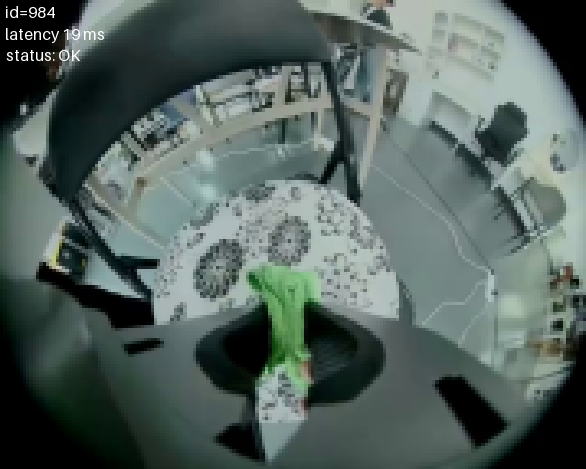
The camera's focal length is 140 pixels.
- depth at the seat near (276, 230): 23.0 cm
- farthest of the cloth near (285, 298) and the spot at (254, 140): The spot at (254, 140)
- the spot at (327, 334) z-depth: 7.3 cm
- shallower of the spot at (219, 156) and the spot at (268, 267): The spot at (268, 267)
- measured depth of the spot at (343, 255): 19.2 cm
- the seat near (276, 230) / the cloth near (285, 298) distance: 14.6 cm
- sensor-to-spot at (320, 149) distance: 97.6 cm
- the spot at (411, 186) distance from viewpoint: 76.3 cm
